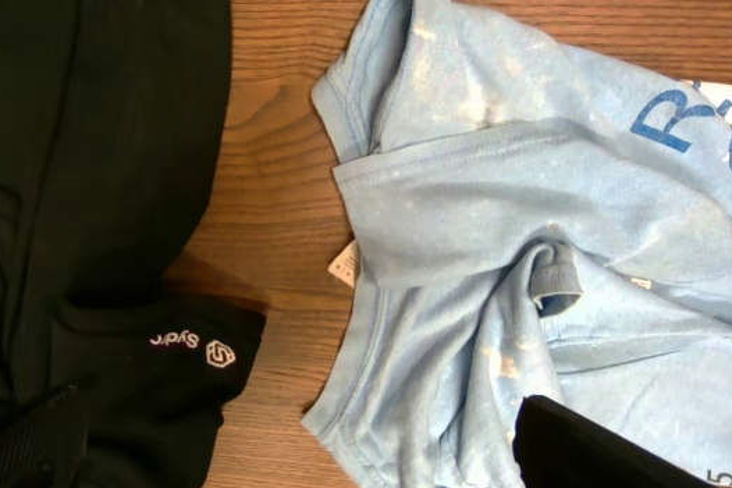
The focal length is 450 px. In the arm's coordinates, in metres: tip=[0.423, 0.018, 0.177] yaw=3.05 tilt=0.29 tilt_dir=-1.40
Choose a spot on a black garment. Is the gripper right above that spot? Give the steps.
Black garment: pixel (41, 104)
Where the gripper would land: (326, 254)
Offset right in the picture ≈ -0.167 m
Offset up in the picture ≈ 0.086 m
Picture right, in the arm's axes = (cos(yaw), sin(yaw)) = (cos(3.05), sin(3.05)) = (-0.996, 0.091)
Picture up, in the arm's axes = (-sin(yaw), cos(yaw)) = (-0.091, -0.996)
Move = offset right × picture right + offset up × picture up = -0.167 × (-0.996, 0.091) + 0.086 × (-0.091, -0.996) = (0.159, -0.101) m
Goal = tip + move = (0.423, 0.018) + (0.159, -0.101) = (0.582, -0.083) m
Length of the move = √(0.159² + (-0.101)²) = 0.188 m
Lined up (within 0.02 m)? 0.188 ≥ 0.02, so no
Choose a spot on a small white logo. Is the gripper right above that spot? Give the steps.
Small white logo: pixel (220, 353)
Where the gripper would land: (326, 254)
Offset right in the picture ≈ -0.064 m
Offset up in the picture ≈ -0.062 m
Picture right, in the arm's axes = (cos(yaw), sin(yaw)) = (cos(3.05), sin(3.05)) = (-0.996, 0.091)
Picture up, in the arm's axes = (-sin(yaw), cos(yaw)) = (-0.091, -0.996)
Move = offset right × picture right + offset up × picture up = -0.064 × (-0.996, 0.091) + (-0.062) × (-0.091, -0.996) = (0.069, 0.056) m
Goal = tip + move = (0.423, 0.018) + (0.069, 0.056) = (0.492, 0.074) m
Length of the move = √(0.069² + 0.056²) = 0.089 m
Lined up (within 0.02 m)? 0.089 ≥ 0.02, so no
